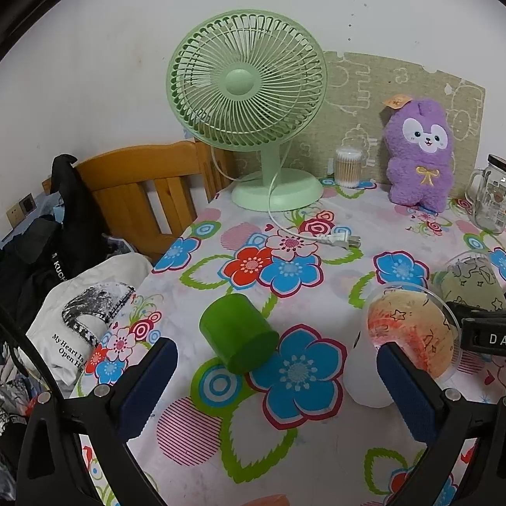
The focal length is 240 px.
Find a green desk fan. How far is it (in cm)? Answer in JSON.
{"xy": [248, 97], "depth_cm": 23.4}
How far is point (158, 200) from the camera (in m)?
0.628
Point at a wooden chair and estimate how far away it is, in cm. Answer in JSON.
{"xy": [145, 191], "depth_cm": 61.4}
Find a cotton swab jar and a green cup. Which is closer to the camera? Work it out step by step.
Cotton swab jar: at (348, 167), depth: about 42.0 cm
Green cup: at (236, 337), depth: about 16.6 cm
Comparison: 16.6 < 42.0
Closer to the camera: green cup
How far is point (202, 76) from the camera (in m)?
0.220
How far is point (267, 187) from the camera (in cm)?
40.9
